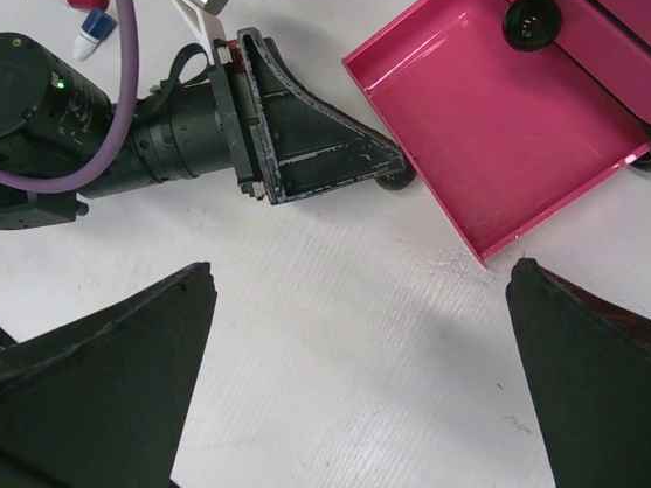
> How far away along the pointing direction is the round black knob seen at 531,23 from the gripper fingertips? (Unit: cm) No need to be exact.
16 centimeters
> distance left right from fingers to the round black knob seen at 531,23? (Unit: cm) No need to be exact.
right: 9 centimeters
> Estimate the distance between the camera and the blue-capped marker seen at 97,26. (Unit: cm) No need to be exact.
47 centimeters
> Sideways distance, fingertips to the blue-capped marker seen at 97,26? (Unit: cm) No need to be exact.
left: 25 centimeters
